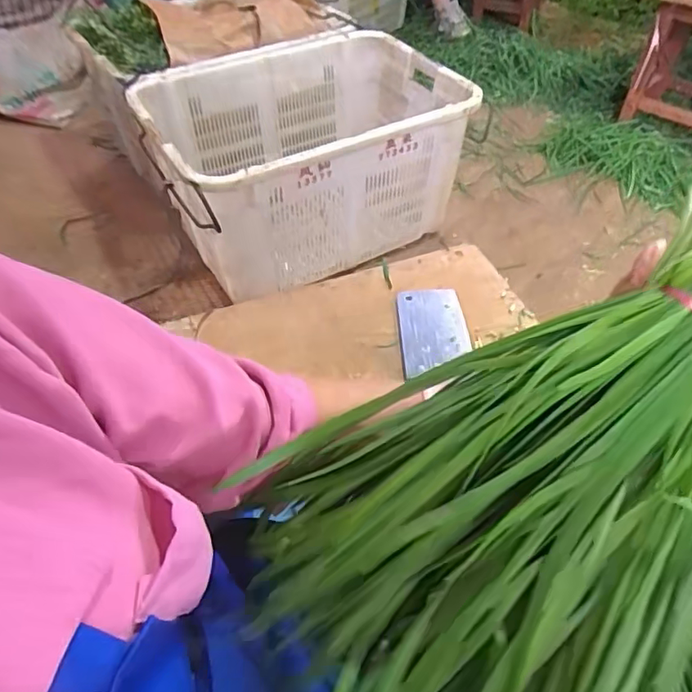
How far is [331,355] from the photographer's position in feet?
2.641

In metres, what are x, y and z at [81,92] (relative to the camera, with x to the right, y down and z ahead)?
(-0.966, -0.927, 2.009)

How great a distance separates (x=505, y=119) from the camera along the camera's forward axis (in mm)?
1902

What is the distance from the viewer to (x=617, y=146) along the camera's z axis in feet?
5.536

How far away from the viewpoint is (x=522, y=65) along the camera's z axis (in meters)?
2.077

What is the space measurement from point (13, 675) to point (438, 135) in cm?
119.0

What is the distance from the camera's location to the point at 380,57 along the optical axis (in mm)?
1406

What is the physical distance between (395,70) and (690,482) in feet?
4.448

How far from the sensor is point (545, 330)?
0.312m

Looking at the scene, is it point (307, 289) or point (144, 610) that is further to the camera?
point (307, 289)

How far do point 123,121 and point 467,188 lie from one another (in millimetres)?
946

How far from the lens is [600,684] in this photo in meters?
0.267

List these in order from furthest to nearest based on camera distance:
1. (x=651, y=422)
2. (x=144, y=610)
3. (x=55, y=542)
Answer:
(x=651, y=422)
(x=144, y=610)
(x=55, y=542)

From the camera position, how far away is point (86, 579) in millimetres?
208

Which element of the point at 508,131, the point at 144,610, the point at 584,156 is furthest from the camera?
the point at 508,131

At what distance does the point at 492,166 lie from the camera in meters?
1.710

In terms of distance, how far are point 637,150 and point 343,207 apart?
1.033 meters

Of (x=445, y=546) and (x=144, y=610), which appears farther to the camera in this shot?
(x=445, y=546)

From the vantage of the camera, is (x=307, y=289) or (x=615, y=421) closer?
(x=615, y=421)

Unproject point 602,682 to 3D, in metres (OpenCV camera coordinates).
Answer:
(0.124, 0.163, 0.267)

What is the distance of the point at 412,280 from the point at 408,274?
16 millimetres

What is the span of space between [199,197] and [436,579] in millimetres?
852

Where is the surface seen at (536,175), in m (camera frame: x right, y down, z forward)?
(0.581, -0.521, 1.682)
